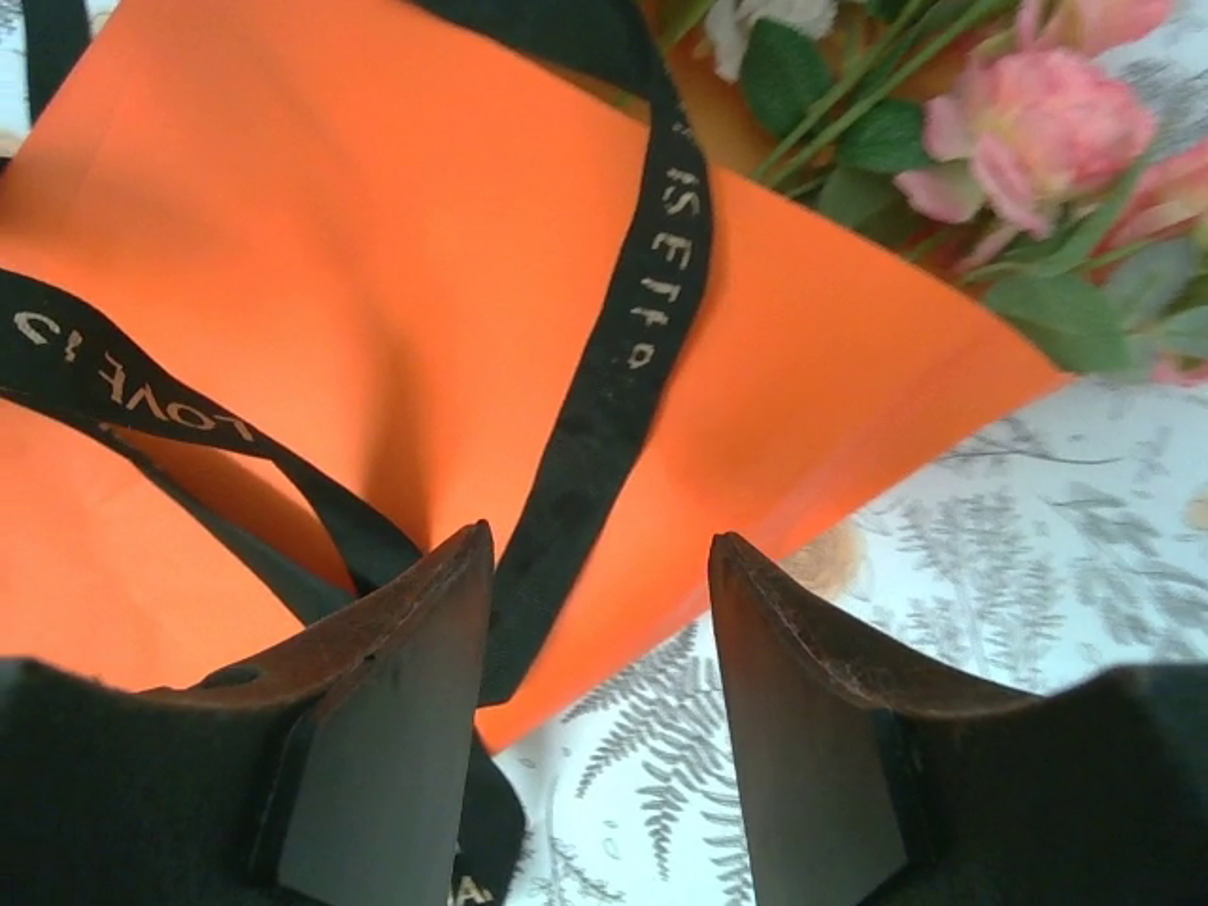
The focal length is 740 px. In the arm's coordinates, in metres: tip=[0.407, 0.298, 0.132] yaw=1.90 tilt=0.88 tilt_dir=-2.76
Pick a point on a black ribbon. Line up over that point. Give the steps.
Black ribbon: at (68, 367)
Where the gripper would land: (615, 521)
Gap right in the image ≈ -0.110 m
Gap up in the image ≈ 0.037 m
Image right, in the arm's axes = (cos(yaw), sin(yaw)) = (cos(1.90), sin(1.90)) = (-0.323, 0.946)
Image up, in the arm's axes = (-sin(yaw), cos(yaw)) = (-0.946, -0.323)
Move = gap right × image right + gap up × image up = -0.110 × (-0.323, 0.946) + 0.037 × (-0.946, -0.323) = (0.001, -0.116) m
Goal = tip + move = (0.407, 0.298) + (0.001, -0.116) = (0.408, 0.182) m
Length of the move = √(0.001² + (-0.116)²) = 0.116 m
Lined up already (within 0.02 m)? 0.116 ≥ 0.02, so no
